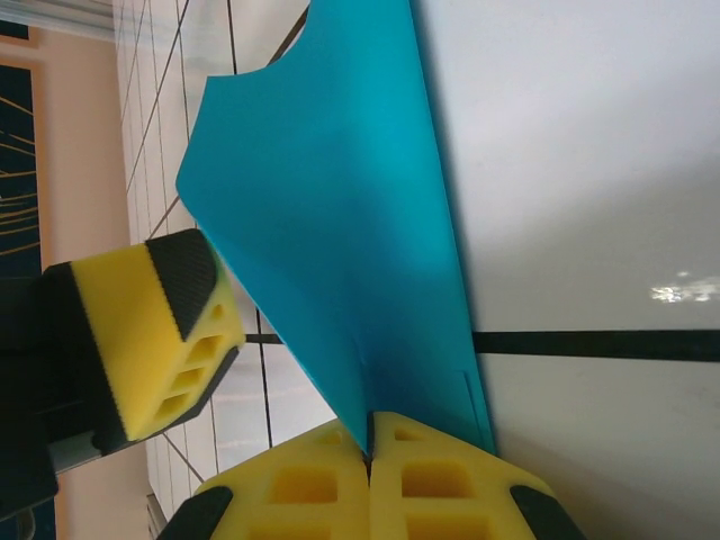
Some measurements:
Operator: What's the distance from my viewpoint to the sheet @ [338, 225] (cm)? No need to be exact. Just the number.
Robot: 10
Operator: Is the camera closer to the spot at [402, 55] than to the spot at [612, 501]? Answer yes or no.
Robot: no
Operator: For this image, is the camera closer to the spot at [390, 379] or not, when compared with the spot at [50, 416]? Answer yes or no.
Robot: yes
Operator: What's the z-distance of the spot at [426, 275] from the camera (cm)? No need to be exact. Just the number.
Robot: 9
